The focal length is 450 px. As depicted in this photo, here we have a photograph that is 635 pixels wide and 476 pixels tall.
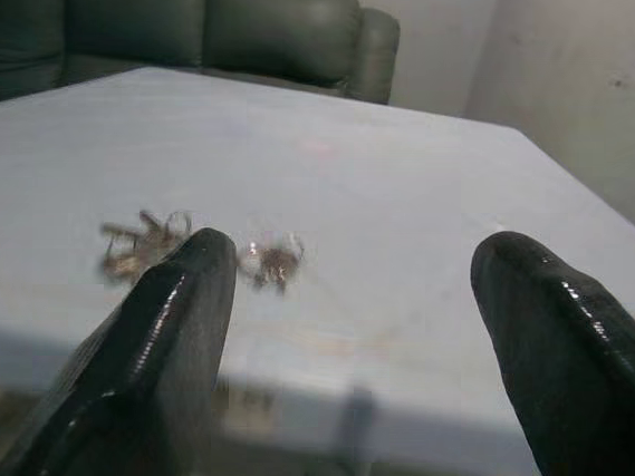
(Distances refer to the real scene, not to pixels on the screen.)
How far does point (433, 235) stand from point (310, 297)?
0.537 feet

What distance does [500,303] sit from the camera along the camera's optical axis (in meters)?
0.091

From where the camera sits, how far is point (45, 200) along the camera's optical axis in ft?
1.171

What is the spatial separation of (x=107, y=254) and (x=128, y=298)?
26.0cm

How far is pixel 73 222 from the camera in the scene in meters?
0.333

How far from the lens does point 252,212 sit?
0.392 m

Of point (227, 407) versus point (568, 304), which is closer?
point (568, 304)

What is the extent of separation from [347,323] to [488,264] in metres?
0.187

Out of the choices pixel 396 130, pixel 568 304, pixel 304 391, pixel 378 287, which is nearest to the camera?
pixel 568 304

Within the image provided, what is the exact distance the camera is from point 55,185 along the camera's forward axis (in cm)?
38.1

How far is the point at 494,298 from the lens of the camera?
0.094 metres

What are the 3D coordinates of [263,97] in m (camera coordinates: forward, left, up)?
(0.867, 0.104, 0.272)

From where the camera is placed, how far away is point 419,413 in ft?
0.770

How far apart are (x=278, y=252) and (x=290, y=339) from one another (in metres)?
0.094

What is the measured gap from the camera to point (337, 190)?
471mm

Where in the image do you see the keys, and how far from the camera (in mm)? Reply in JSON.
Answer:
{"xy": [138, 241], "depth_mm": 322}

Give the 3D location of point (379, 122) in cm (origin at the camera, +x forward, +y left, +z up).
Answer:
(84.1, -11.7, 21.8)

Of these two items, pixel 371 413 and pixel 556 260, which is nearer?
pixel 556 260
